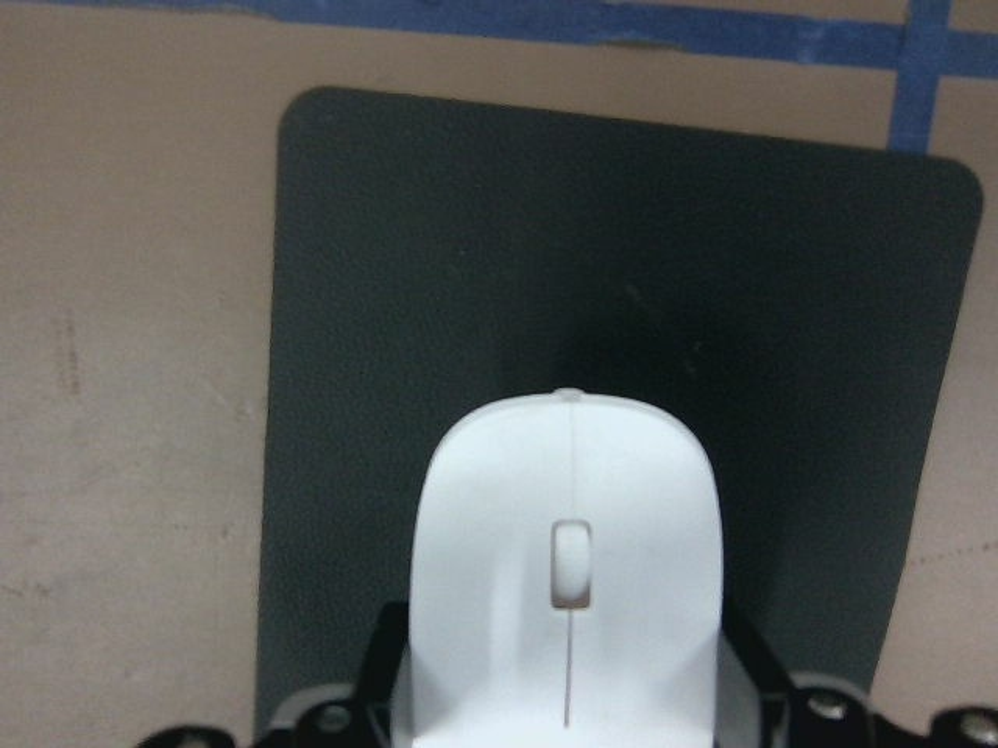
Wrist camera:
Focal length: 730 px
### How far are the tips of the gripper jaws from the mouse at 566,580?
~1.4 in

